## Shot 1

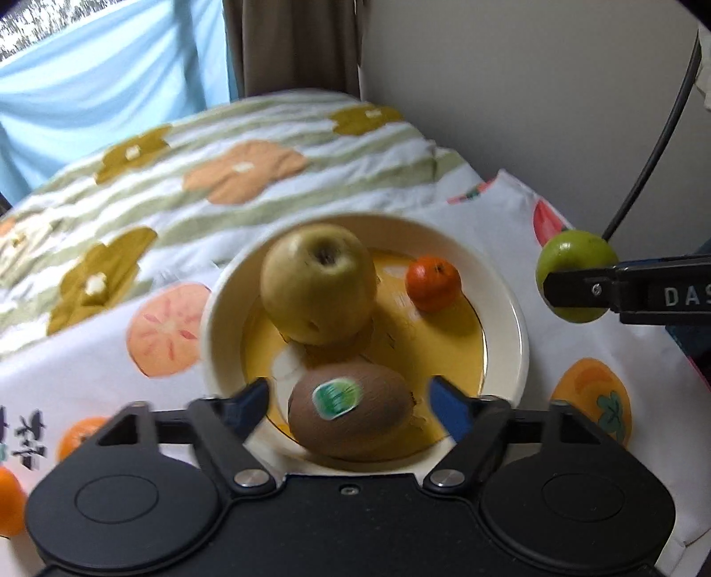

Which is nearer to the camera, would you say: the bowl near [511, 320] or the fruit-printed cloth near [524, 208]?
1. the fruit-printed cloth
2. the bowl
2.
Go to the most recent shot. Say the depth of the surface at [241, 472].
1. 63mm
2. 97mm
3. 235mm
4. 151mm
1.
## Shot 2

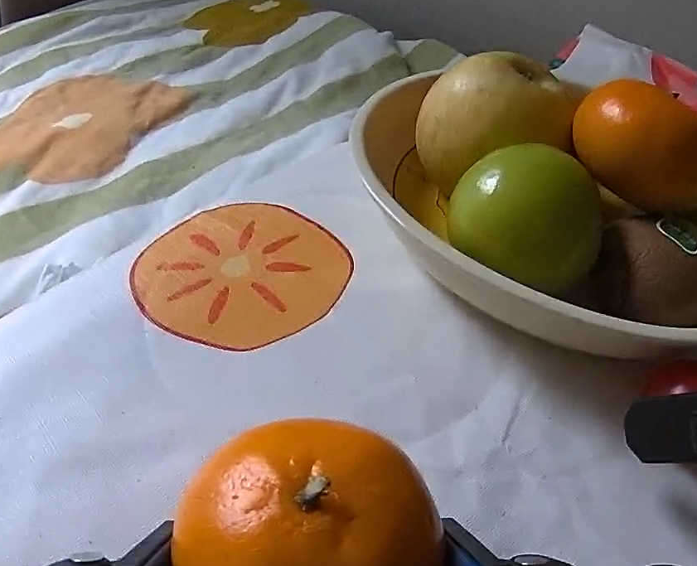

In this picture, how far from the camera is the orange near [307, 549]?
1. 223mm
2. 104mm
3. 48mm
2.
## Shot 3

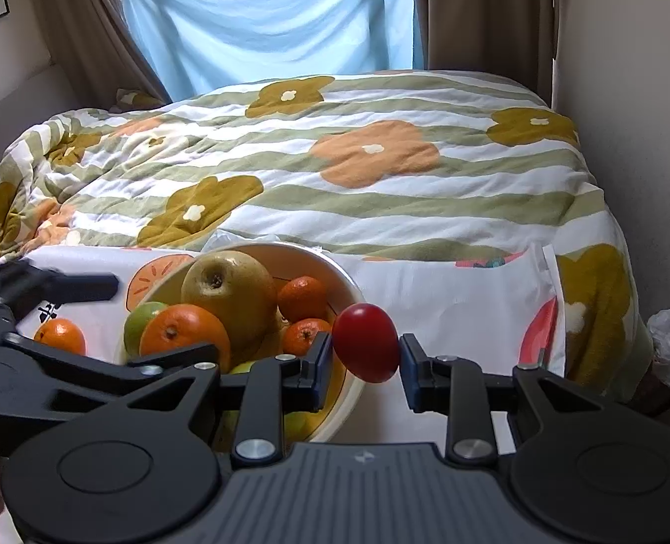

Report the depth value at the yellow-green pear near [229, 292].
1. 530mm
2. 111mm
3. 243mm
3.
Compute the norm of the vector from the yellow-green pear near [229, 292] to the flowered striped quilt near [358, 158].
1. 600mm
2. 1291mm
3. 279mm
1.
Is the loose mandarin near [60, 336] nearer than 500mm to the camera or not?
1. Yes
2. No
1.
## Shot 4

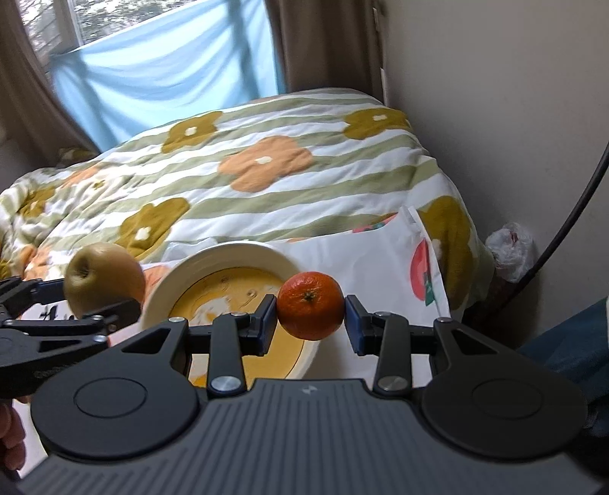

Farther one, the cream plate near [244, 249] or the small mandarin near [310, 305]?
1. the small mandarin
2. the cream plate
2.
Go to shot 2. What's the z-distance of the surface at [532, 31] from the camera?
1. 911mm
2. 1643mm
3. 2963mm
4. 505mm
1.
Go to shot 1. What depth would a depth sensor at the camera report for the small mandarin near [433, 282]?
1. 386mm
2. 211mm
2.
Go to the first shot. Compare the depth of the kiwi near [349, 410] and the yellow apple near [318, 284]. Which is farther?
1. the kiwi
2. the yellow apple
2.
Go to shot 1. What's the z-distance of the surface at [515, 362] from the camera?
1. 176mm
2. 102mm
1.
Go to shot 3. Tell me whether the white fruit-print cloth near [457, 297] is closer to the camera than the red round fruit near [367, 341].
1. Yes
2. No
2.
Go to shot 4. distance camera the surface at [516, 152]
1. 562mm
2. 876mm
1.
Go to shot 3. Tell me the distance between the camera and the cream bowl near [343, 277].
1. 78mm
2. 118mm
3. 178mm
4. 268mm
4.
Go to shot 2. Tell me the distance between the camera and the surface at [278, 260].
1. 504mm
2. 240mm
2.
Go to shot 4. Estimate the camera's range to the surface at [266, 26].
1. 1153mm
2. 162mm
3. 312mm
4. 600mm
1.
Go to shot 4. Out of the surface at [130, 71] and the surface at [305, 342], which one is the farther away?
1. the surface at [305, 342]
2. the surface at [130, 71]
2.
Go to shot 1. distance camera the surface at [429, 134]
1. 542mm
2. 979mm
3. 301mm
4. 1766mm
2.
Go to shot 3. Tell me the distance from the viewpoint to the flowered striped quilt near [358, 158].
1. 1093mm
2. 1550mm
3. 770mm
3.
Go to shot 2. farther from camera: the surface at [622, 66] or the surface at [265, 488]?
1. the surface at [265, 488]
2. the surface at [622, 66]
2.
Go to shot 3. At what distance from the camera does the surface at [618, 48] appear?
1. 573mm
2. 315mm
1.
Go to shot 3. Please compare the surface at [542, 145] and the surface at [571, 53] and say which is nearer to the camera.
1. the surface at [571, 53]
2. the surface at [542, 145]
2.
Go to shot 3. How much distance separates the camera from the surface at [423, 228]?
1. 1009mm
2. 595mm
2.
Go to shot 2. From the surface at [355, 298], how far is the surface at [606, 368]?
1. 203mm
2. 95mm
2.
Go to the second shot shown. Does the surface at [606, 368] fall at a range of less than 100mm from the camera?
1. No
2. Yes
1.
